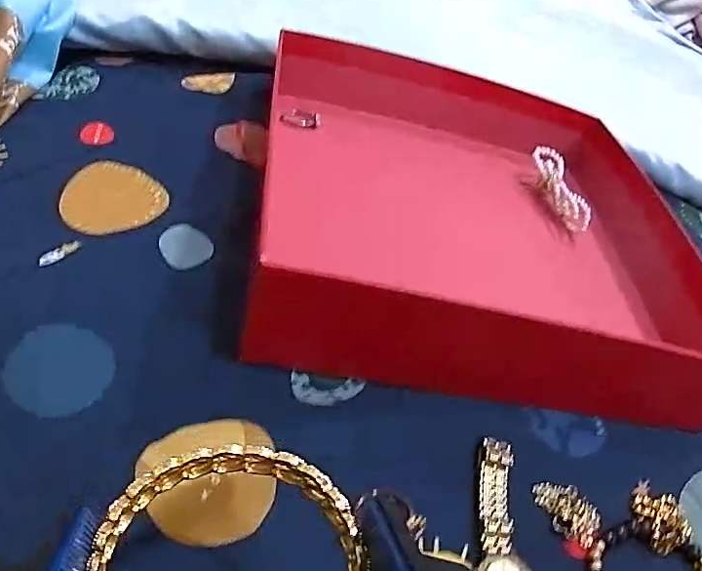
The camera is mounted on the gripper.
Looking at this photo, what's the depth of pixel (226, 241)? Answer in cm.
about 27.1 centimeters
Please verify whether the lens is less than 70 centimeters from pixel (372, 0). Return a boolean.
true
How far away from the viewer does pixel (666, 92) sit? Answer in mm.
about 691 millimeters
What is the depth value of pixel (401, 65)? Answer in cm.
about 39.0 centimeters
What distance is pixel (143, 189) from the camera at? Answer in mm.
about 286 millimeters
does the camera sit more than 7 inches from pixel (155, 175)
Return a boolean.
true
